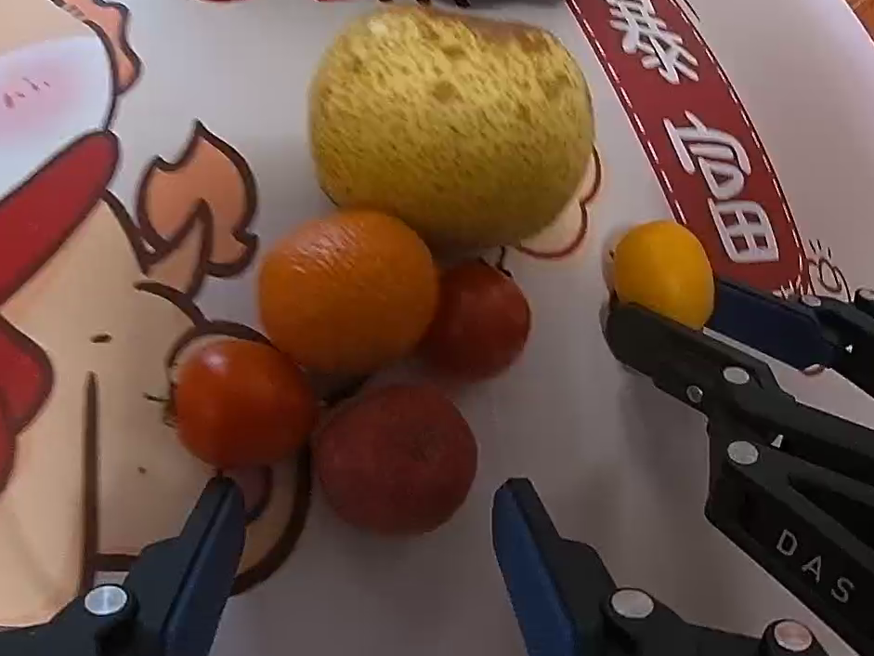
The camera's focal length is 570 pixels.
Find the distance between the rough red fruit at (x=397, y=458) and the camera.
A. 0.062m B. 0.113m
B
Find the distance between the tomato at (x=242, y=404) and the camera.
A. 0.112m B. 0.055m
A
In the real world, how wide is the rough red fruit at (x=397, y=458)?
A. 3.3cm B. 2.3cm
A
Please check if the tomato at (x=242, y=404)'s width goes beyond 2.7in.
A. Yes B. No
B
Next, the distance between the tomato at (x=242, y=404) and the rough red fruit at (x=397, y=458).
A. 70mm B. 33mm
B
